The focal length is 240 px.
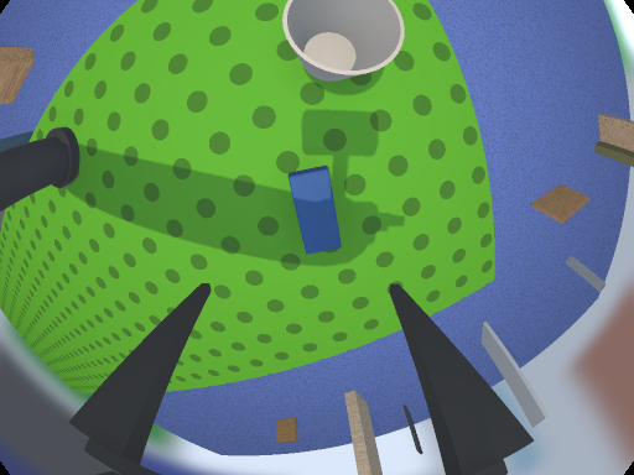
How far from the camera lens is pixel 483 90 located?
0.986 m

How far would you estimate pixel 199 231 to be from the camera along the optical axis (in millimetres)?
272

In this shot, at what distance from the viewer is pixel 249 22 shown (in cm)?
17.2

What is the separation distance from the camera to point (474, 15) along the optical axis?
759mm

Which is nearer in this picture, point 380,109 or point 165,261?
point 380,109

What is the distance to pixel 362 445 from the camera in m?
1.572

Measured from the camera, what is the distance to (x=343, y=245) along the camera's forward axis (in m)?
0.294

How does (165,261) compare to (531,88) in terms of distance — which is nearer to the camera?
(165,261)

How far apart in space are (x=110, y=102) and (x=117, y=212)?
5.81 inches

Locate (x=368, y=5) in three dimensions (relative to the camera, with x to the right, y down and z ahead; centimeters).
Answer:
(4.0, -18.0, 12.2)

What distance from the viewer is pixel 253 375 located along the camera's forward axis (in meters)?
0.410

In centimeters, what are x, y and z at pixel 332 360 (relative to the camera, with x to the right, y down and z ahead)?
(13.0, 103.7, 185.0)

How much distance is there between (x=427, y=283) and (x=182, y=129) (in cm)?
38.5

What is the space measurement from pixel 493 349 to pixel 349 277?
2415 millimetres

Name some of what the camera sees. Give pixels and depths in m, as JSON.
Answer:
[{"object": "cup", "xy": [343, 35], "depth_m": 0.182}, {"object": "block", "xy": [315, 209], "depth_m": 0.246}]

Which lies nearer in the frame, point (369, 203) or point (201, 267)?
point (369, 203)

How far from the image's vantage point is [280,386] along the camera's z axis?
2.013 meters

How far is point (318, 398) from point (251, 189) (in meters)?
2.620
